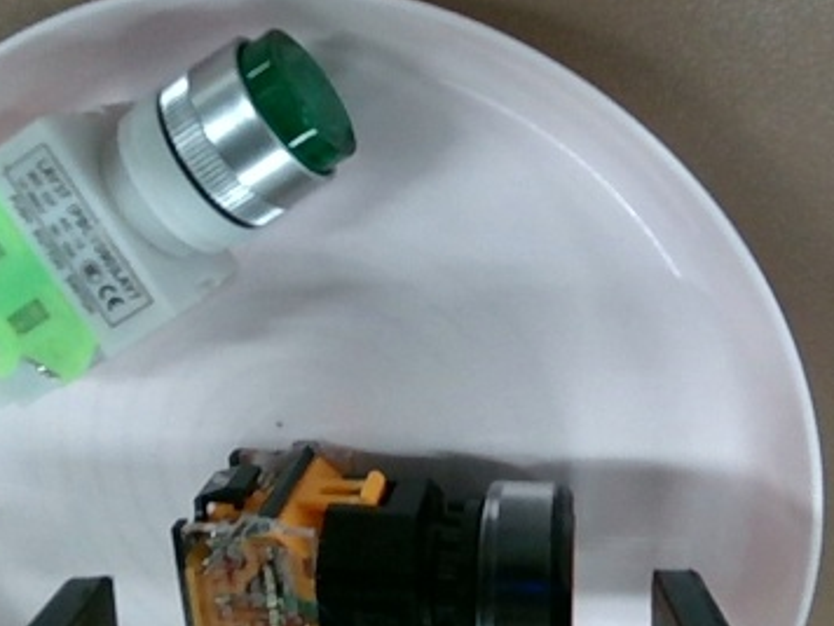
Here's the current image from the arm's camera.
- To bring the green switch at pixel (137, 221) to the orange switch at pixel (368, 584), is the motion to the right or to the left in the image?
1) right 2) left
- 1) right
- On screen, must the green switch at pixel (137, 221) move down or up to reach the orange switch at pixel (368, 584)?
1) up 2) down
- 2) down
